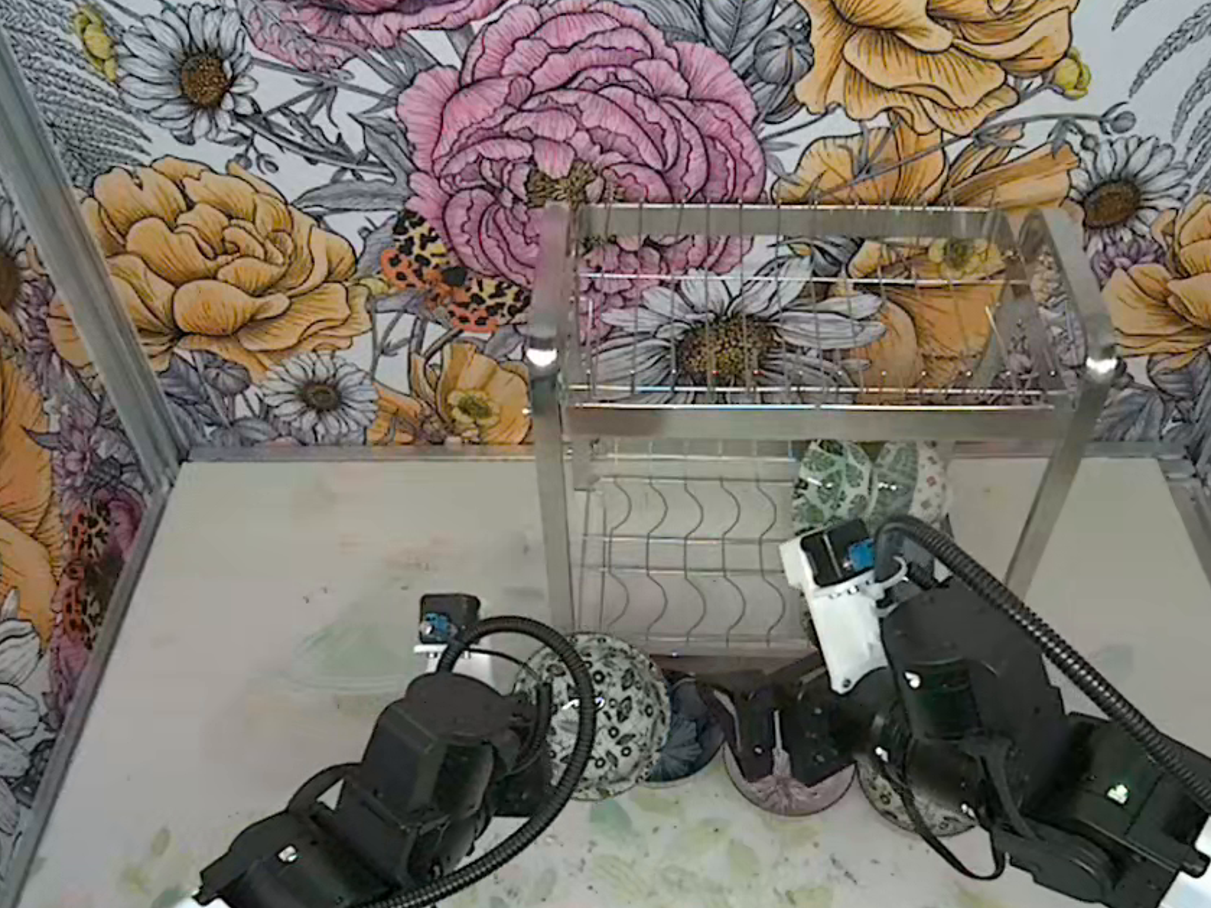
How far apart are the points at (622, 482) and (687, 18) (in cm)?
44.6
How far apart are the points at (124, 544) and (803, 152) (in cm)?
81.1
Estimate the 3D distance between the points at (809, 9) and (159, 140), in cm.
57.7
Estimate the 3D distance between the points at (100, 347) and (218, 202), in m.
0.206
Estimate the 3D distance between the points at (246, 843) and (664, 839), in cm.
46.2
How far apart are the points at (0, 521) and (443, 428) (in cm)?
45.9
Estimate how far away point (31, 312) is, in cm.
99.6
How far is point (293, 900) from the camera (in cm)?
52.4
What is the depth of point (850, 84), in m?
0.952
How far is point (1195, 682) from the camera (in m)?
1.056
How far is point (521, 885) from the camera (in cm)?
91.2
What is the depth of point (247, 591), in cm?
109.4
